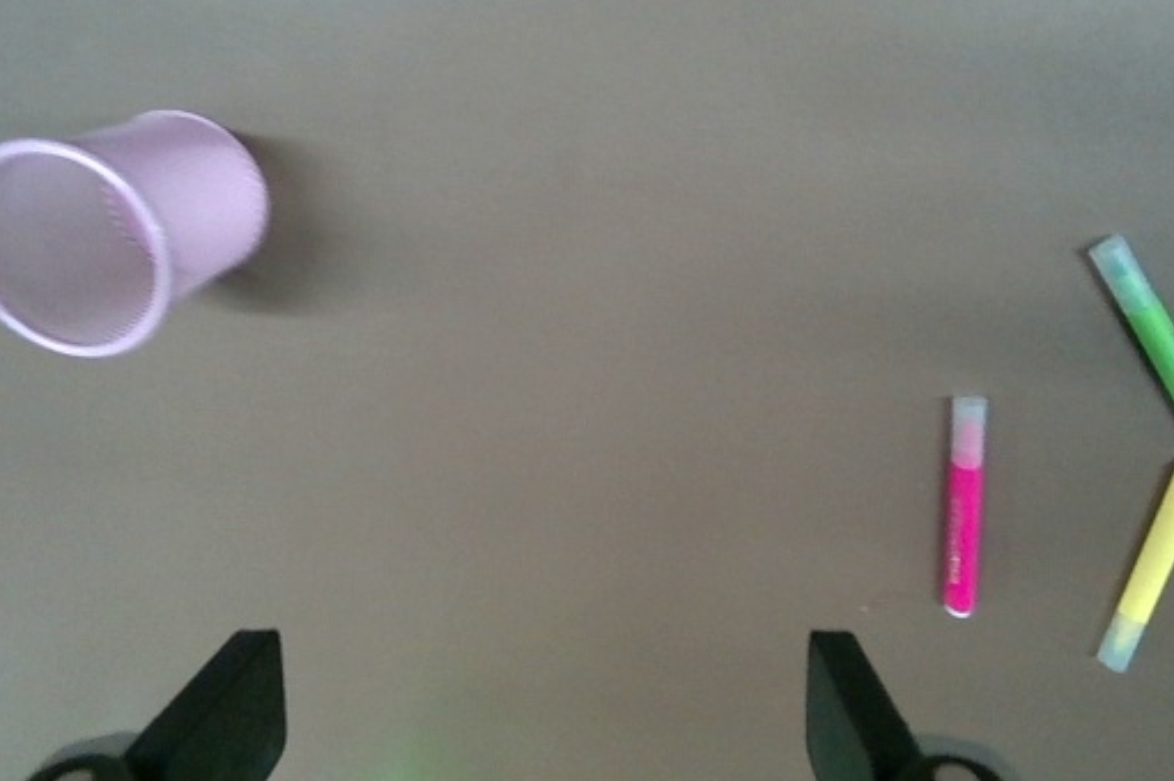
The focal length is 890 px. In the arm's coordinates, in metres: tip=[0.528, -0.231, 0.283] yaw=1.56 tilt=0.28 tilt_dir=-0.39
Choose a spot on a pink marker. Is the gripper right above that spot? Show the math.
Pink marker: pixel (966, 506)
Going straight down, the gripper lands at: (640, 276)
Error right in the picture: about 0.170 m
Error up in the picture: about -0.122 m
Picture right, in the arm's axes = (cos(yaw), sin(yaw)) = (cos(1.56), sin(1.56)) = (0.011, 1.000)
Picture up, in the arm's axes = (-sin(yaw), cos(yaw)) = (-1.000, 0.011)
Move = error right * picture right + error up * picture up = 0.170 * (0.011, 1.000) + (-0.122) * (-1.000, 0.011) = (0.124, 0.169) m
New position = tip + move = (0.528, -0.231) + (0.124, 0.169) = (0.652, -0.062) m
Distance to move = sqrt(0.124^2 + 0.169^2) = 0.210 m
Lined up (within 0.02 m)? 0.210 >= 0.02, so no
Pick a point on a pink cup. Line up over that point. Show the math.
Pink cup: pixel (102, 226)
Going straight down, the gripper lands at: (640, 276)
Error right in the picture: about -0.260 m
Error up in the picture: about 0.029 m
Picture right, in the arm's axes = (cos(yaw), sin(yaw)) = (cos(1.56), sin(1.56)) = (0.011, 1.000)
Picture up, in the arm's axes = (-sin(yaw), cos(yaw)) = (-1.000, 0.011)
Move = error right * picture right + error up * picture up = -0.260 * (0.011, 1.000) + 0.029 * (-1.000, 0.011) = (-0.032, -0.260) m
New position = tip + move = (0.528, -0.231) + (-0.032, -0.260) = (0.496, -0.491) m
Distance to move = sqrt((-0.032)^2 + (-0.260)^2) = 0.262 m
Lined up already (within 0.02 m)? 0.262 >= 0.02, so no
